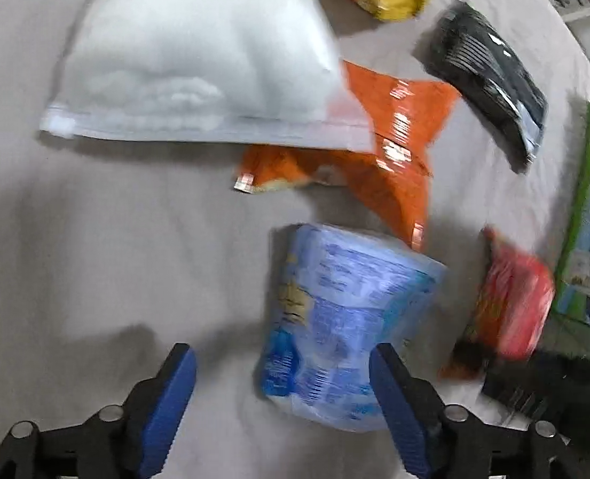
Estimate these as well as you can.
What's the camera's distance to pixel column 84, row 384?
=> 9.3cm
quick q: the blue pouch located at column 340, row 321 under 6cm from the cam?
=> no
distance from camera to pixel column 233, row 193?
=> 10.8cm
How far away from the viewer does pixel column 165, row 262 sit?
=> 10.1cm
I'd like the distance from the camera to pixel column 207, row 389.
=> 10.8cm
